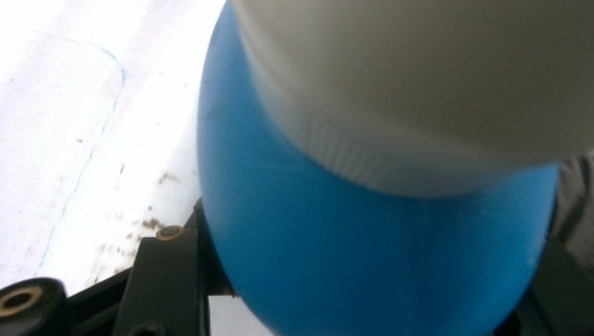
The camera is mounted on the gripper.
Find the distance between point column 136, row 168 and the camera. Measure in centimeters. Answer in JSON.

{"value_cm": 22.0}

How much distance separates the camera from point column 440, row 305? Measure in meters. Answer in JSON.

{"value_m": 0.058}

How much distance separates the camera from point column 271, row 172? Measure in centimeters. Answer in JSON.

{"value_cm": 7.0}

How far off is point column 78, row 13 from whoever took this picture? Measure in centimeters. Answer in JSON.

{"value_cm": 25.1}

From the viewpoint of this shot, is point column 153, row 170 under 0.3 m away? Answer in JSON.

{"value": true}

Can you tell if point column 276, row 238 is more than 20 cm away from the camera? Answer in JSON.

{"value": false}

